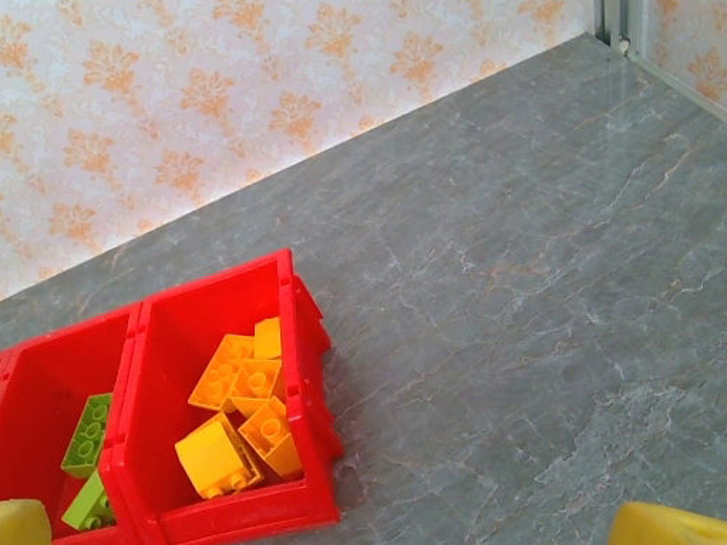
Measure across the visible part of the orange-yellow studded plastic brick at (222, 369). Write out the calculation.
Actual span ≈ 5.7 cm
Edges: (210, 409), (234, 334)
Span in pixels = sqrt((234 - 210)^2 + (409 - 334)^2) = 79 px
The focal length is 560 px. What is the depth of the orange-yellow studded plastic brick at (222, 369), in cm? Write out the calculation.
Distance = focal length * actual span / span in pixels = 560 * 5.7 / 79 = 40.4 cm
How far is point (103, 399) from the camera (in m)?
0.441
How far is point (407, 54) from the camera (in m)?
0.581
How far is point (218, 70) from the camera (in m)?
0.558
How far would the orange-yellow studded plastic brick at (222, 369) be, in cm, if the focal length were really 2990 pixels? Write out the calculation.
Distance = focal length * actual span / span in pixels = 2990 * 5.7 / 79 = 215.7 cm
